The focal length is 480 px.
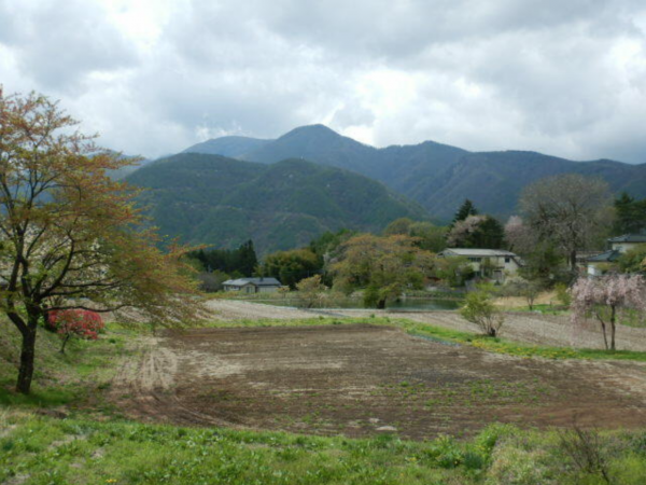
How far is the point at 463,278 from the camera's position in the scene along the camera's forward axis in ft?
207

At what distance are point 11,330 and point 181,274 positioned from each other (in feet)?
19.9

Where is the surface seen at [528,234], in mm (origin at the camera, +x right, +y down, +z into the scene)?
(23645, -931, 54781)

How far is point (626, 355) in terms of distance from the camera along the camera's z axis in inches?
723

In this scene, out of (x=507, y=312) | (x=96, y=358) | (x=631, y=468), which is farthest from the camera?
(x=507, y=312)

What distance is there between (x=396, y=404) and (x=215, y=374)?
20.6 ft

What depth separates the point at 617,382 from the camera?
1397cm

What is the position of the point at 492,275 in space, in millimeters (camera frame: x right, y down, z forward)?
(22661, 4388, 63500)

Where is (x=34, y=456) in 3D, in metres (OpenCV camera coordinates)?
(-3.85, 2.85, 6.35)

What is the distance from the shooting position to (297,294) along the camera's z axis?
44.0 m

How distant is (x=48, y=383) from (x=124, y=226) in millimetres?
4734

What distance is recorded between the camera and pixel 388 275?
139 ft

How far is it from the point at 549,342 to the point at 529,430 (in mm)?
15314

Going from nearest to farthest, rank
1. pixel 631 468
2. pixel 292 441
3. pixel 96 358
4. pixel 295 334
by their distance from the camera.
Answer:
pixel 631 468, pixel 292 441, pixel 96 358, pixel 295 334

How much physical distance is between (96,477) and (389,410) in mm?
6807

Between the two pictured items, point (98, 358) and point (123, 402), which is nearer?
point (123, 402)

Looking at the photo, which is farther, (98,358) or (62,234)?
(98,358)

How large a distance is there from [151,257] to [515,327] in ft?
75.0

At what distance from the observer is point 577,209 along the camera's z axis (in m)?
50.1

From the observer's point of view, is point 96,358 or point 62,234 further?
point 96,358

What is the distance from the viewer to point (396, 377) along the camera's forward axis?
1445 cm

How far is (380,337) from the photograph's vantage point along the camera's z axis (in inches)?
912

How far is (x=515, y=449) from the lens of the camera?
22.2 ft
